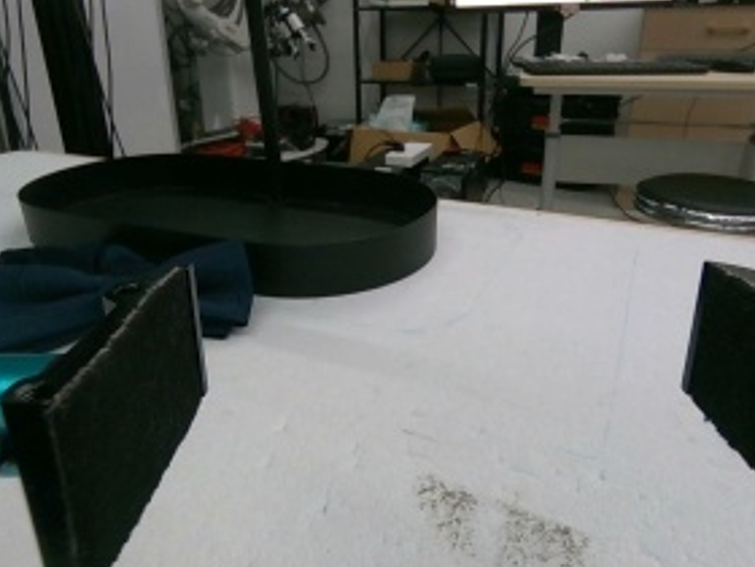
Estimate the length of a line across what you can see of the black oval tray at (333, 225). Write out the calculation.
Real span ~ 25.5 cm
Edges: (24, 209), (435, 240)
Apparent span = sqrt((435 - 24)**2 + (240 - 209)**2) = 412 px
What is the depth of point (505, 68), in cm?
311.7
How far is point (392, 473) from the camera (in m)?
0.186
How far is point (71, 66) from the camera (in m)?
1.329
